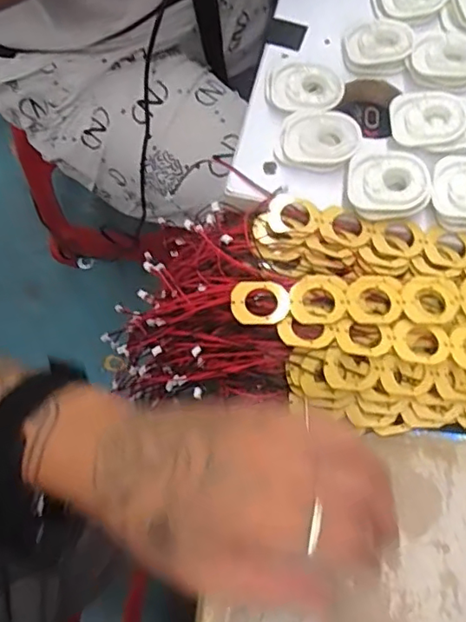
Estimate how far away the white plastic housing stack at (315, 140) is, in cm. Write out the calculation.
Edge pixels: (278, 140), (361, 140)
Actual span ≈ 6.3 cm
Apparent span = 361 - 278 = 83 px
Focal length ≈ 560 px
Distance = focal length · actual span / apparent span = 560 · 6.3 / 83 = 42.5 cm
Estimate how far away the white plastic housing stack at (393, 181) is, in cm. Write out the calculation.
Edge pixels: (345, 185), (431, 185)
Actual span ≈ 6.4 cm
Apparent span = 431 - 345 = 86 px
Distance = focal length · actual span / apparent span = 560 · 6.4 / 86 = 41.7 cm
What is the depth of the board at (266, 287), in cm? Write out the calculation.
Edge pixels: (229, 304), (290, 303)
Actual span ≈ 4.1 cm
Apparent span = √((290 - 229)² + (304 - 303)²) = 61 px
Distance = focal length · actual span / apparent span = 560 · 4.1 / 61 = 37.6 cm
